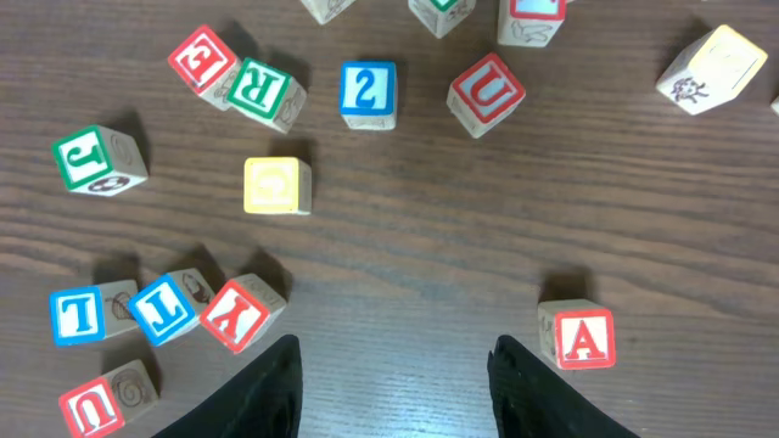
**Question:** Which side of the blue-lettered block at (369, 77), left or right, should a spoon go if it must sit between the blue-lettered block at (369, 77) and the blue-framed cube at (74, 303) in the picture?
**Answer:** left

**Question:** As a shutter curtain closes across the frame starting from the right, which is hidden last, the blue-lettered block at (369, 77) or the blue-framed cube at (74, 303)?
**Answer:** the blue-framed cube

